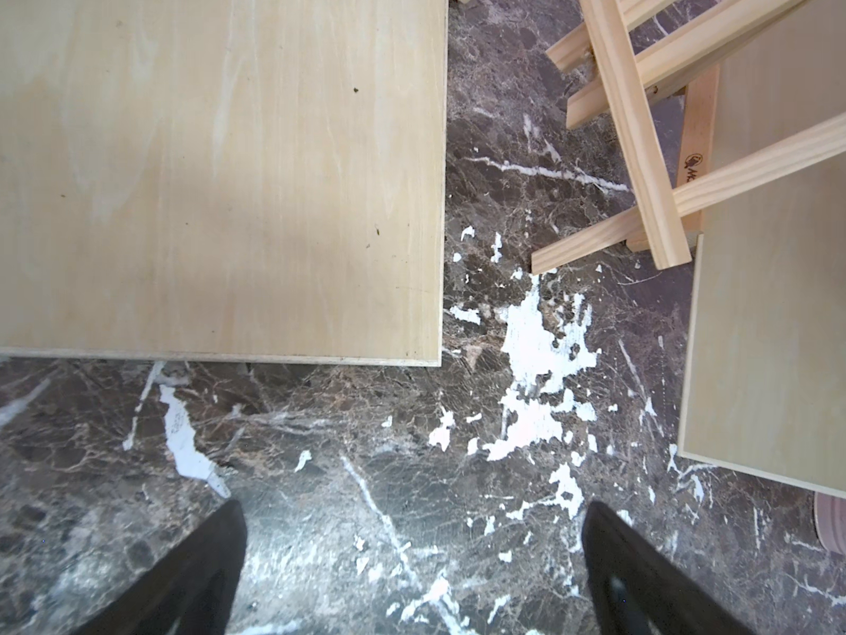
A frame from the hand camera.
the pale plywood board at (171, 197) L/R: left
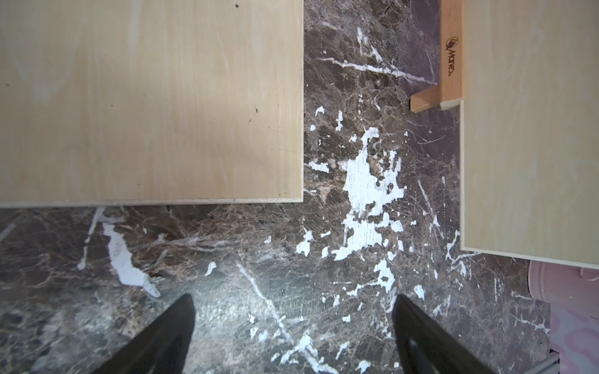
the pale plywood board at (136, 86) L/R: left
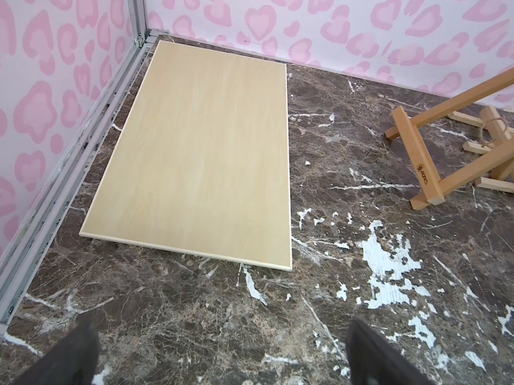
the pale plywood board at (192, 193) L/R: left
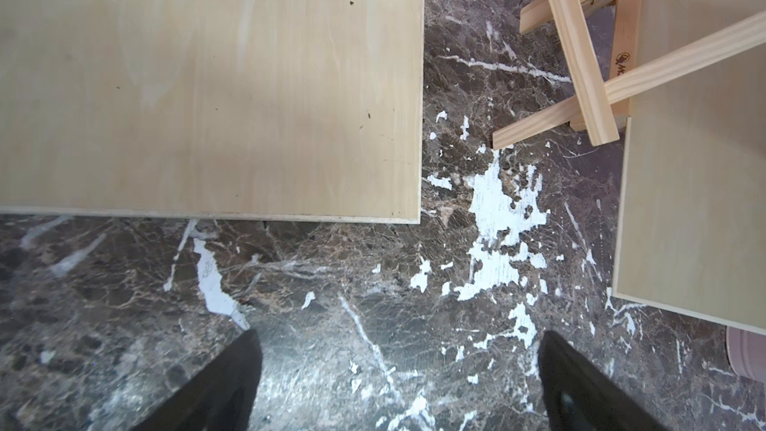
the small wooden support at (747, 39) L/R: right
